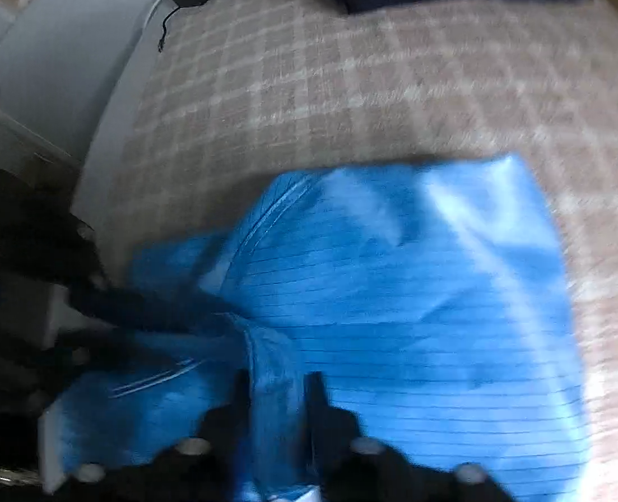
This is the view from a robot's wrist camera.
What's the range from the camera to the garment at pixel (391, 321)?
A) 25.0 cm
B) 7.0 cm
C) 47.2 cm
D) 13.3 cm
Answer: D) 13.3 cm
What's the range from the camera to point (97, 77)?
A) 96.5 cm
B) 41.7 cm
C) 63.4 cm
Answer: C) 63.4 cm
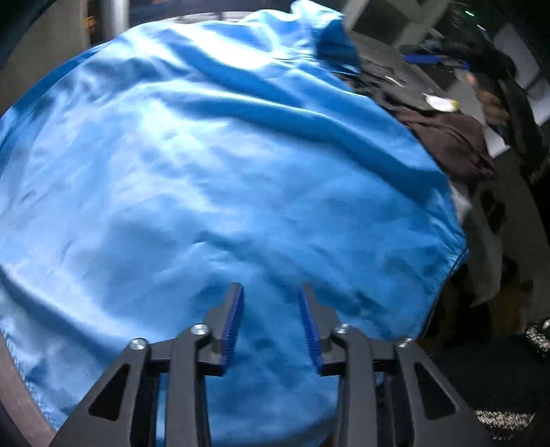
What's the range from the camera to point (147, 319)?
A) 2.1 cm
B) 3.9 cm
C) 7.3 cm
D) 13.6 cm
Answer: D) 13.6 cm
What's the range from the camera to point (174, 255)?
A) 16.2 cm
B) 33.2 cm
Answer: A) 16.2 cm
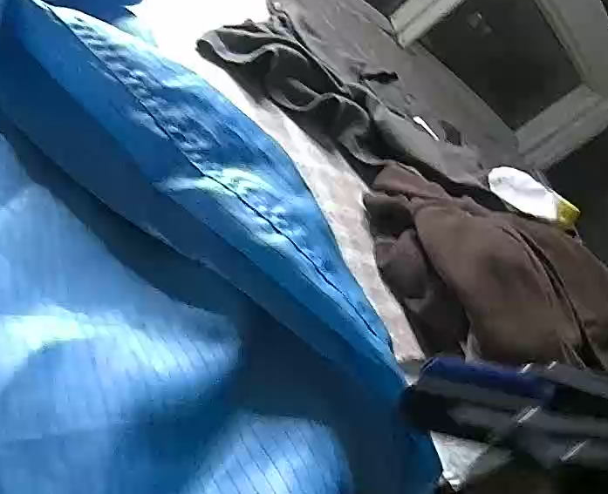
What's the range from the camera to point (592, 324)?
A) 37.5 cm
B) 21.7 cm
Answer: A) 37.5 cm
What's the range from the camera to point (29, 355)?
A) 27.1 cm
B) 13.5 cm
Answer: B) 13.5 cm
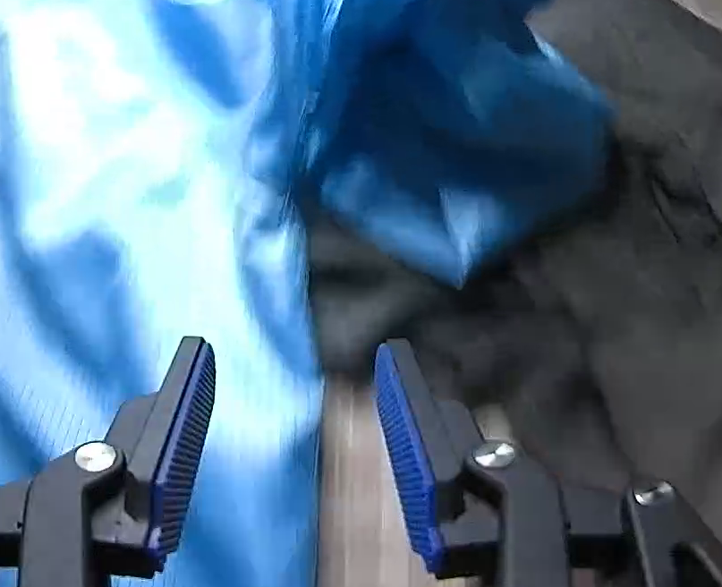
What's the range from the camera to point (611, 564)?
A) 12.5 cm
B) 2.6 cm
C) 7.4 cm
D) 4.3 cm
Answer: C) 7.4 cm
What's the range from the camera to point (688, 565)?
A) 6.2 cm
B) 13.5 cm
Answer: A) 6.2 cm
